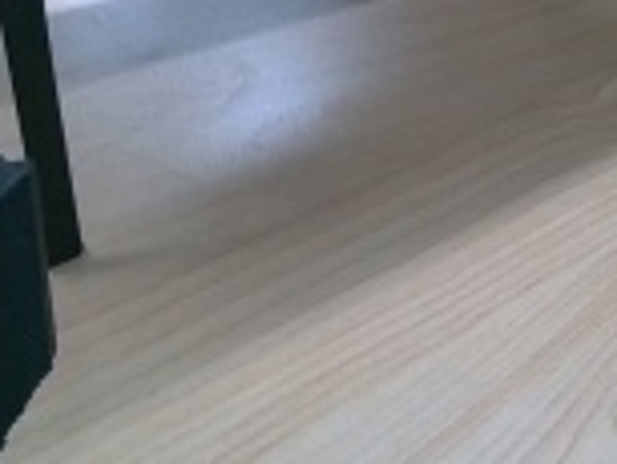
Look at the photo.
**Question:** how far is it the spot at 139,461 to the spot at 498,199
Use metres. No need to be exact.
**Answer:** 0.21 metres.

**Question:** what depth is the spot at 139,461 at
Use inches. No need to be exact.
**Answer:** 12 inches.

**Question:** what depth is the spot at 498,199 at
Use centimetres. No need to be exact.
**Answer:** 42 centimetres.

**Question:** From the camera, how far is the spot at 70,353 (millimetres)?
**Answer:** 334 millimetres.

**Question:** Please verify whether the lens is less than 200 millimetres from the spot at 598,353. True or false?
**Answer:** False.

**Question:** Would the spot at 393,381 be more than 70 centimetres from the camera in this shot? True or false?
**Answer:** False.

